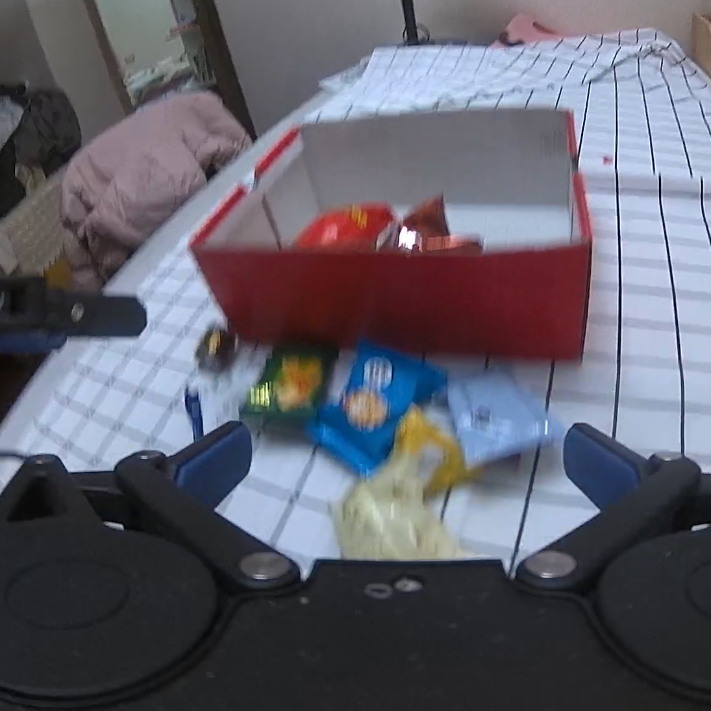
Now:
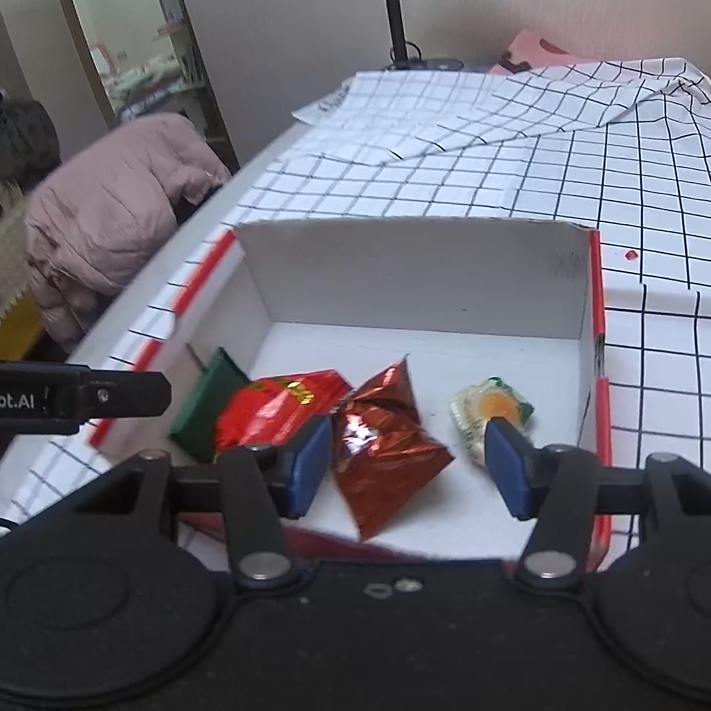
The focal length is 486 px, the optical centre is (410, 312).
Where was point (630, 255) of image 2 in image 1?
[606, 160]
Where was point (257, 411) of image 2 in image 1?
[324, 233]
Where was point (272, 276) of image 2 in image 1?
[324, 167]
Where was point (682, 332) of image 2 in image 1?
[649, 204]
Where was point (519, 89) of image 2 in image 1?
[515, 58]
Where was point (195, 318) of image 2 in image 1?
[269, 182]
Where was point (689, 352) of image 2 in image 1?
[656, 216]
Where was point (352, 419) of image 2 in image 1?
[403, 229]
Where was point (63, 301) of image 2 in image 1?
[93, 262]
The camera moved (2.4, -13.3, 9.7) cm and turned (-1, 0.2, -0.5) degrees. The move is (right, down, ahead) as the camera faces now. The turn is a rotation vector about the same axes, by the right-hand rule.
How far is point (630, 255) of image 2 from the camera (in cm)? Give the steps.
Match in image 1: (606, 160)
Lens distortion: too large to triangulate
Depth by eye ~ 42.5 cm
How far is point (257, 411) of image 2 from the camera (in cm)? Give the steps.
Match in image 1: (324, 233)
Lens distortion: too large to triangulate
Depth by eye ~ 28.2 cm
